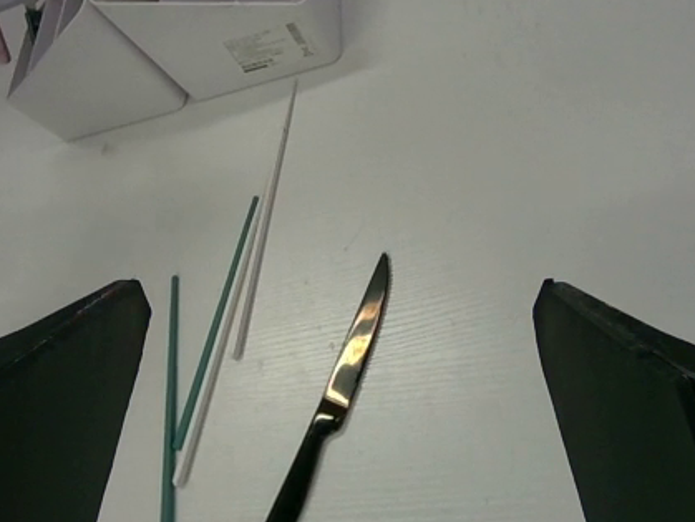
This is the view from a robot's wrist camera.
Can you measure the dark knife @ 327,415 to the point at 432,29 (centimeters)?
29.8
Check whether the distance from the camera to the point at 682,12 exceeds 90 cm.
No.
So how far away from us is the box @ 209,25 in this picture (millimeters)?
473
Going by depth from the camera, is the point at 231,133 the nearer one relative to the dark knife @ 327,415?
No.
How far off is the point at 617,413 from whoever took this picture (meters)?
0.107
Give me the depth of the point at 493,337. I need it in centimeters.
39.2
